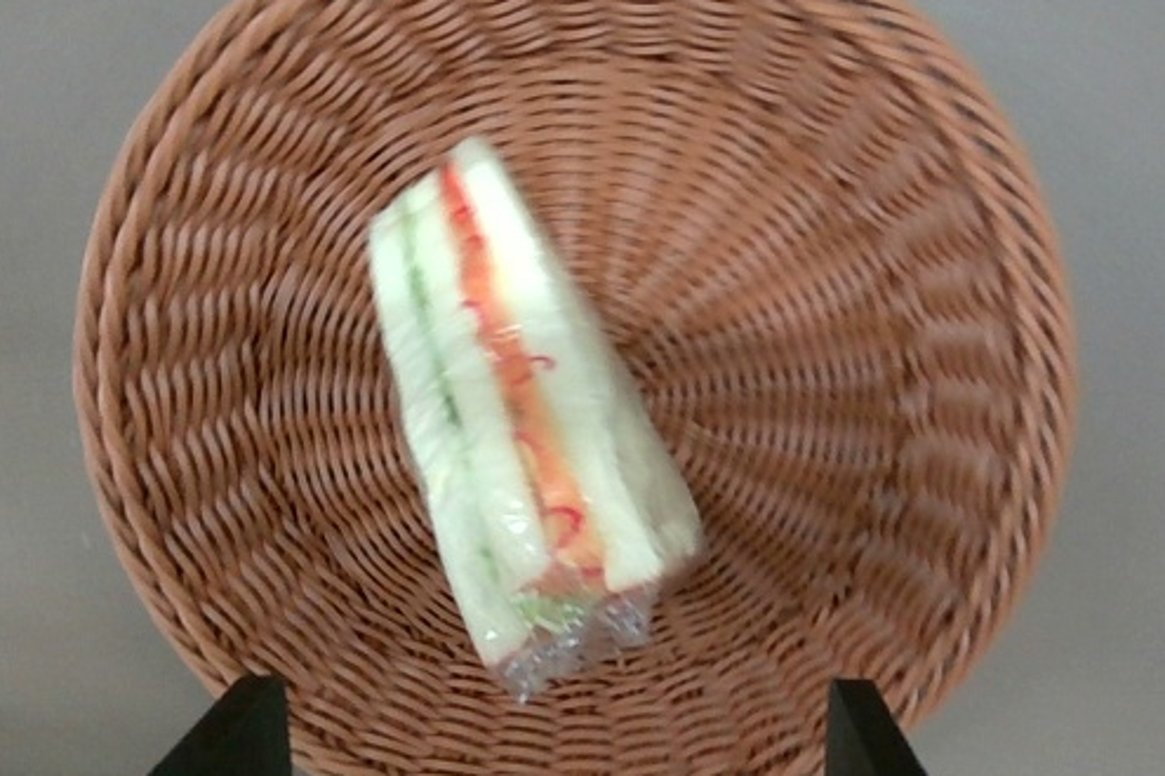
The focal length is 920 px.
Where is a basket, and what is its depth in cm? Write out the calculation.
Pixel: (864, 297)
Endpoints: (172, 641), (975, 81)
Apparent size = √((975 − 172)² + (641 − 81)²) = 979 px
Actual size ≈ 29.1 cm
Depth = focal length × actual size / apparent size = 920 × 29.1 / 979 = 27.3 cm
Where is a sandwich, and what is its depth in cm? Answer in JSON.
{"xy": [521, 424], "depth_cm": 21.9}
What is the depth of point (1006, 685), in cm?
34.7
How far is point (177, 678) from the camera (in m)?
0.35
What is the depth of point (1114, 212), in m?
0.31
